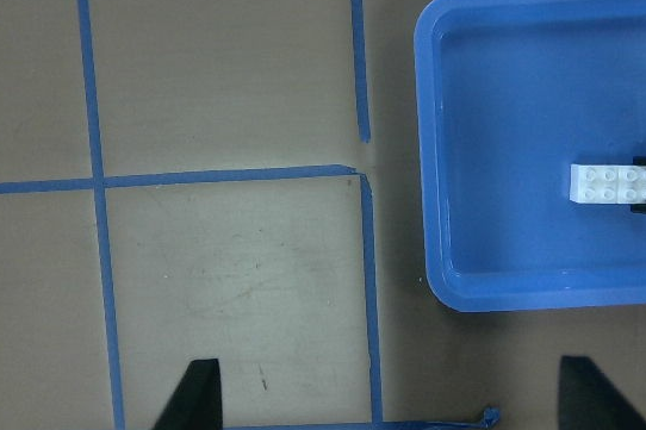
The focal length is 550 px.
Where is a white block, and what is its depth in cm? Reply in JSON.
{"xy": [597, 184], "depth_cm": 46.7}
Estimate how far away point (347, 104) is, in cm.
48.8
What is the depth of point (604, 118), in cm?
48.0
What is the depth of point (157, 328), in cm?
51.2
